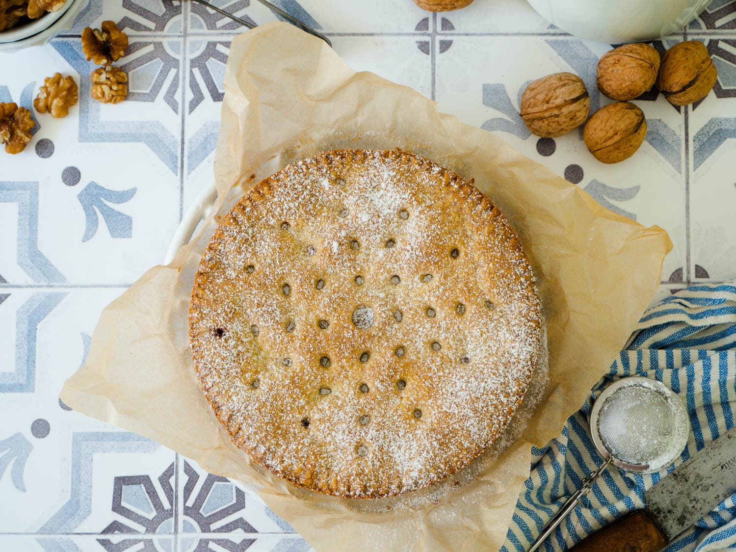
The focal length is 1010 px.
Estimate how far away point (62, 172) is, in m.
0.65
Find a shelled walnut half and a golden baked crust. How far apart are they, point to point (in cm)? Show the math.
Shelled walnut half: pixel (104, 43), depth ≈ 63.9 cm
Golden baked crust: pixel (357, 355), depth ≈ 56.8 cm
Difference in the image plane ≈ 25.2 cm
Depth difference = 63.9 - 56.8 = 7.1 cm
Straight-line distance = sqrt(difference in the image plane^2 + depth difference^2) = sqrt(25.2^2 + 7.1^2) = 26.2 cm
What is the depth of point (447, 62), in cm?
64.1
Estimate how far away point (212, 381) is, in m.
0.57
